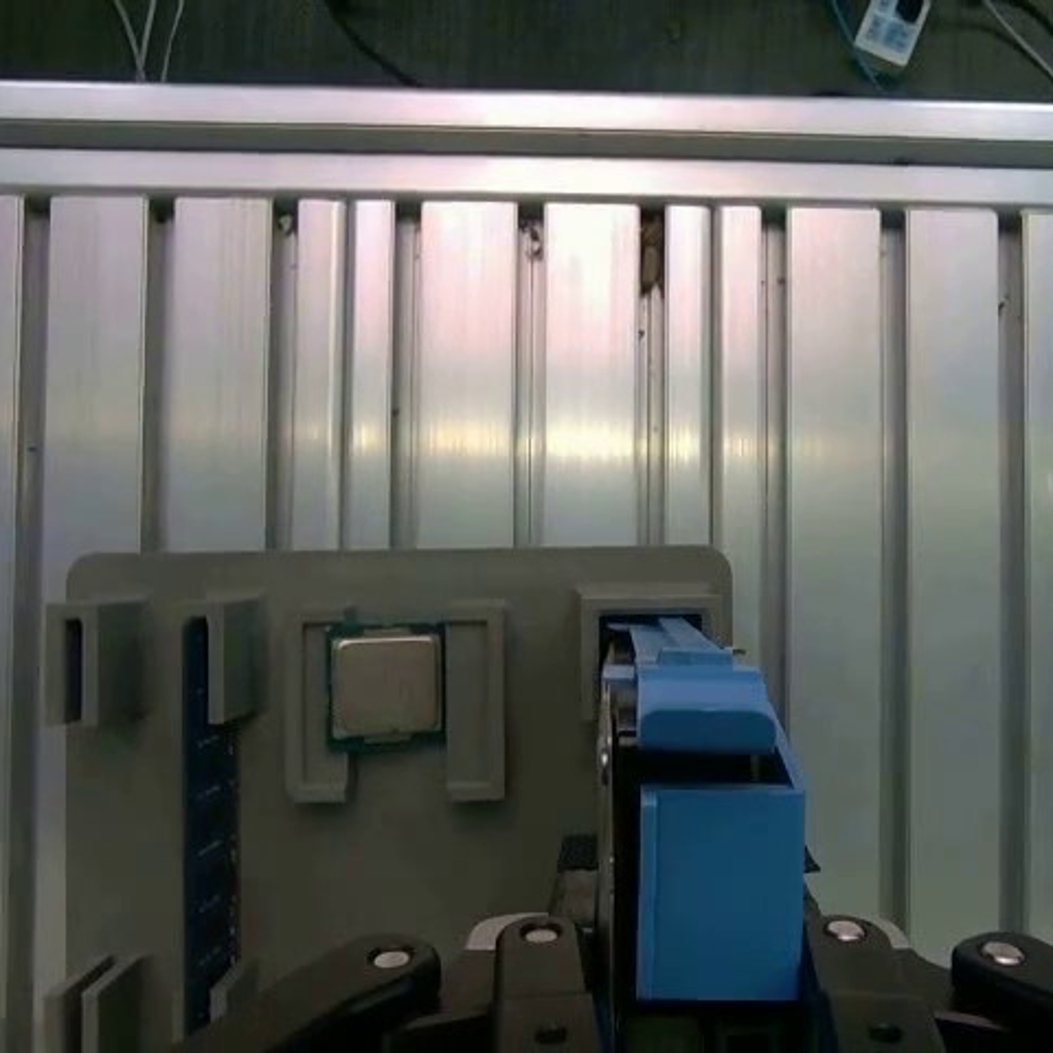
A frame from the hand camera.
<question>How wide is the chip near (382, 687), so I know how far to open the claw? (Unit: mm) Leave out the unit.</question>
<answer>33</answer>
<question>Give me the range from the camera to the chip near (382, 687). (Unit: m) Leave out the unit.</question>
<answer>0.262</answer>
